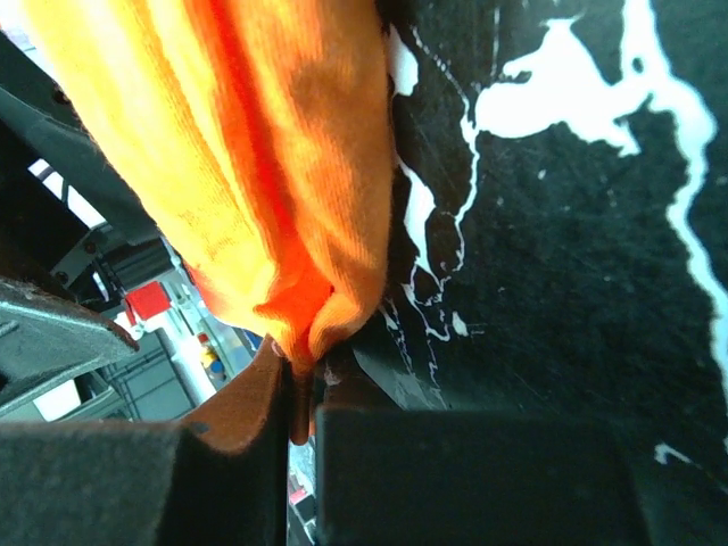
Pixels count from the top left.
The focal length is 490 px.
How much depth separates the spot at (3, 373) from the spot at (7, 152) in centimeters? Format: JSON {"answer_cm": 2.7}
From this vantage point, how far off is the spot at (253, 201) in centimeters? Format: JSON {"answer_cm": 8.1}
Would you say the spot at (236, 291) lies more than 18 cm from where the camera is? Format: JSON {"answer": false}
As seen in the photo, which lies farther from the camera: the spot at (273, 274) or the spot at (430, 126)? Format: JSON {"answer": "spot at (273, 274)"}
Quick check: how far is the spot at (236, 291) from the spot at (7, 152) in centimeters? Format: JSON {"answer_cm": 15.1}
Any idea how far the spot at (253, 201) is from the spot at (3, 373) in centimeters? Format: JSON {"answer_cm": 13.8}
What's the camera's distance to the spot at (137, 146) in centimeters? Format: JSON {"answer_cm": 8.2}
